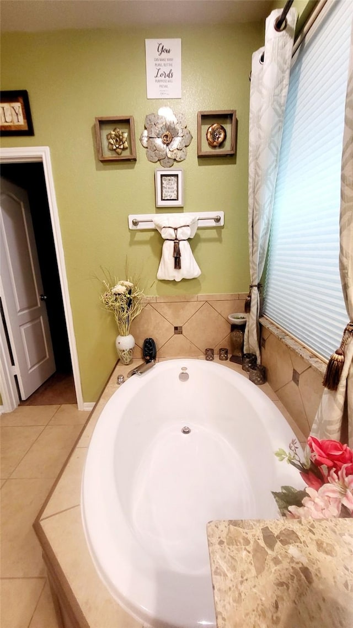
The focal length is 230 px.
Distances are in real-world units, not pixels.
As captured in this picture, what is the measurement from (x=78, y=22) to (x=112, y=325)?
5.96 ft

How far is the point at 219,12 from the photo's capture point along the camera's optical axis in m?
1.27

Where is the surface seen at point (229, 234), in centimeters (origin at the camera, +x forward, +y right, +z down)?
(159, 37, -55)

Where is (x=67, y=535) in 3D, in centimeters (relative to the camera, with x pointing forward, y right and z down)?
(65, -31, 63)

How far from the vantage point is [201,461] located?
128cm

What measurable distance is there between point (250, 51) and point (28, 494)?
2887 millimetres

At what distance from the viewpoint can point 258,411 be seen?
110 cm

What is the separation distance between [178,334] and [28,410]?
1.48m

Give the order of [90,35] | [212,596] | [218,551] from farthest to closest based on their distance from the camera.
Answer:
[90,35]
[212,596]
[218,551]

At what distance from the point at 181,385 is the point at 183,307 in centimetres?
56

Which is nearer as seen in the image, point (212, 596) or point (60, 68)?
point (212, 596)

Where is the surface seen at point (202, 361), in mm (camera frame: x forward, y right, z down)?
(1633, 188, 339)

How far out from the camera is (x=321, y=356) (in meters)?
0.93

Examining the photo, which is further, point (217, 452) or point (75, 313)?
point (75, 313)

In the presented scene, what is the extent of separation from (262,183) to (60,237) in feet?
4.38

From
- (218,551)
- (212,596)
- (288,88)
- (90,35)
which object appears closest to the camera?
(218,551)

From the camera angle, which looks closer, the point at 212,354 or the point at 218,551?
the point at 218,551

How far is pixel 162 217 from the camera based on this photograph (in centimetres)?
148

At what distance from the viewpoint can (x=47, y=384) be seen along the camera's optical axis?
2355mm

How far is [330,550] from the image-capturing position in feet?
1.10

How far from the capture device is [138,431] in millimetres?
1270

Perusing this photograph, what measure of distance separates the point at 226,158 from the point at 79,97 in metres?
0.99

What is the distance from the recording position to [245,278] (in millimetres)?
1672
